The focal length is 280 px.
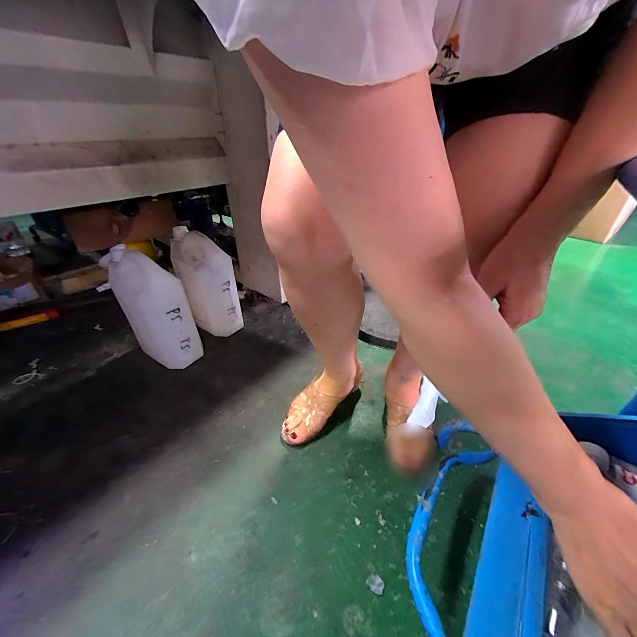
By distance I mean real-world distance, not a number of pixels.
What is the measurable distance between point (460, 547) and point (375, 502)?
0.450 ft

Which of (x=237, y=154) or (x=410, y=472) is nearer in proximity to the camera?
(x=410, y=472)

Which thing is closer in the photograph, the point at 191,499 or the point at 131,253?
the point at 191,499

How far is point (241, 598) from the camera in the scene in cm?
38.1

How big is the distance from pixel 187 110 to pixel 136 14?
0.158m

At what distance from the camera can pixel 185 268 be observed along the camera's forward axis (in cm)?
76.1

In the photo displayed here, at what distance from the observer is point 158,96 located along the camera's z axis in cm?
58.5

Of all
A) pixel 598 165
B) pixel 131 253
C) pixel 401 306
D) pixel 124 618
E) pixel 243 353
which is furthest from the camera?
pixel 243 353

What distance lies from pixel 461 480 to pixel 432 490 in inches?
6.73

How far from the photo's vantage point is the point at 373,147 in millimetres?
156

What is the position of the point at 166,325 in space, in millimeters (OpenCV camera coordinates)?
(-356, 17, 660)

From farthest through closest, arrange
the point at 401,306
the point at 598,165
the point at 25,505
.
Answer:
the point at 25,505, the point at 598,165, the point at 401,306

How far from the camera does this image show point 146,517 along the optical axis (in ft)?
1.510

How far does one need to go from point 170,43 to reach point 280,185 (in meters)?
0.503

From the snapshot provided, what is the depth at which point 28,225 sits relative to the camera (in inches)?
57.84

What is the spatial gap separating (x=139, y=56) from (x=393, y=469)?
2.859 feet

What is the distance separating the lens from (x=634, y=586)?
20.6 centimetres

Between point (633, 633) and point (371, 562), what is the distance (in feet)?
0.943

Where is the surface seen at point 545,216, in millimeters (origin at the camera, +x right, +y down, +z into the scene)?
(200, -90, 249)

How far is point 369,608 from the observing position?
1.223ft

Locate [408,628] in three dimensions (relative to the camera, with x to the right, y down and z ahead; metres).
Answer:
(0.114, 0.395, 0.359)

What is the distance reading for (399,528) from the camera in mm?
450

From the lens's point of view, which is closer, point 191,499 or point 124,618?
point 124,618
